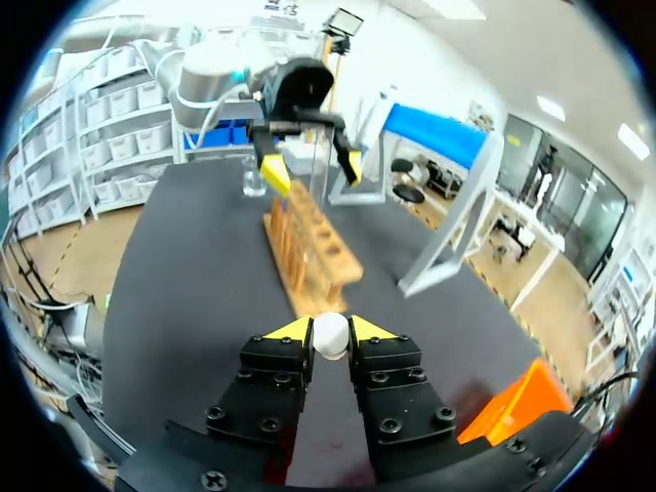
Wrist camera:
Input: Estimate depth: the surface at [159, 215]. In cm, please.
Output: 36.6 cm
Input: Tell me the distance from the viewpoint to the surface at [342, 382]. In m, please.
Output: 0.208 m
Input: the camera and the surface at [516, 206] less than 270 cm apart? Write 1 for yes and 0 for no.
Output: 1
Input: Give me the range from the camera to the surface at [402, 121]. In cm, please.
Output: 35.2 cm
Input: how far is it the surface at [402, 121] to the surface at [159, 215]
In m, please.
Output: 0.545 m
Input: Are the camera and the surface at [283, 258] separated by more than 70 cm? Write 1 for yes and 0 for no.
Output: 0
